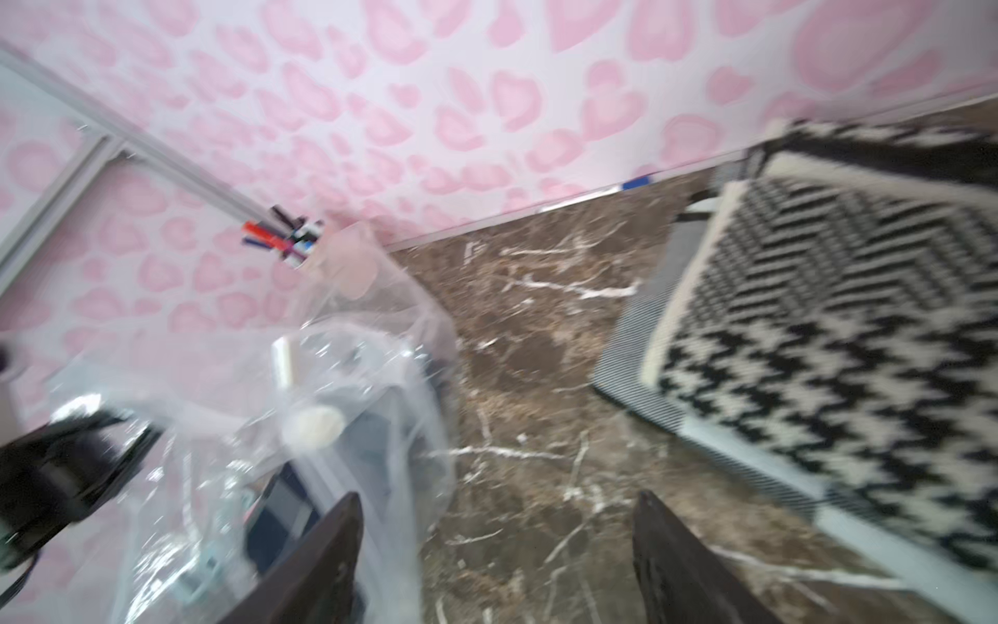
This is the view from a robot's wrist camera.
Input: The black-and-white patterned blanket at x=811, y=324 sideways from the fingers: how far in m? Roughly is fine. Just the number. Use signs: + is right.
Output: 0.17
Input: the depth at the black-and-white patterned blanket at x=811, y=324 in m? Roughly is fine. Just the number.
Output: 0.19
